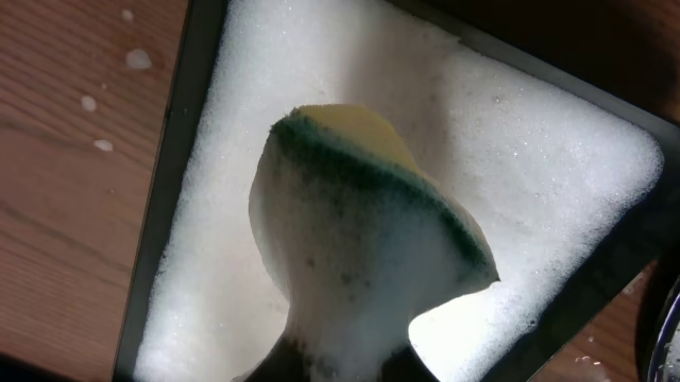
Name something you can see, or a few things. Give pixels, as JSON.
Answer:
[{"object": "sponge", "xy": [361, 233]}]

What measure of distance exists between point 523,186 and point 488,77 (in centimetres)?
5.1

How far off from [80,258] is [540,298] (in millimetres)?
268

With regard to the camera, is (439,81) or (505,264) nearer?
(439,81)

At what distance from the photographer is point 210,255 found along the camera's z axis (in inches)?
7.42

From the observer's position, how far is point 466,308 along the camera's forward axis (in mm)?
184

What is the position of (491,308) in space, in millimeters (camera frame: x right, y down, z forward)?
(79, 62, 182)

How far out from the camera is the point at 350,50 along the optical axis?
0.142 meters

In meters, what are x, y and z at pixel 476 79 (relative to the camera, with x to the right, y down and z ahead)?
(0.055, -0.046, 0.141)

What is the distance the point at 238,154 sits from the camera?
0.162 m

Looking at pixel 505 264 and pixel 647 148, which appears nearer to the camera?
pixel 647 148

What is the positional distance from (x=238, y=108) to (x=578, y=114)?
145 mm

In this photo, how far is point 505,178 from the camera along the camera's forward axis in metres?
0.155

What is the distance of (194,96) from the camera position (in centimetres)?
15.6

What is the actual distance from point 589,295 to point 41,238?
313 millimetres

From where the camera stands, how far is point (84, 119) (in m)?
0.173

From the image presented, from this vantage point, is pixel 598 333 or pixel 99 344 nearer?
pixel 598 333

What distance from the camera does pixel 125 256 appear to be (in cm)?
20.7
